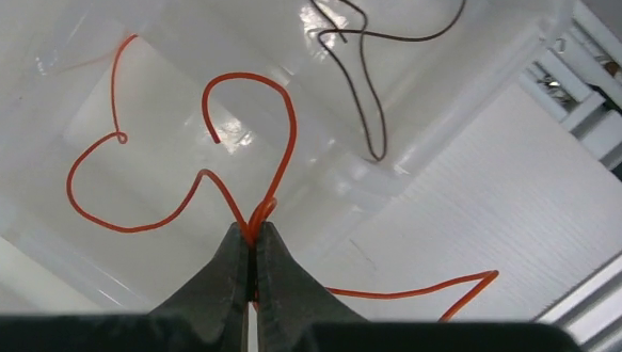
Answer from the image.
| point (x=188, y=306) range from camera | 78 mm |
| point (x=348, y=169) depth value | 206 mm |
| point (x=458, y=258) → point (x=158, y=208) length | 197 mm |
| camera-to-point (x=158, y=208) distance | 286 mm |
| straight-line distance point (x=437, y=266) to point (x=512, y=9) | 161 mm |
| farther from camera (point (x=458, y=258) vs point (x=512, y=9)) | point (x=458, y=258) |
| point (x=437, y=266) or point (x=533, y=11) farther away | point (x=437, y=266) |
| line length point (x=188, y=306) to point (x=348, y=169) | 136 mm |
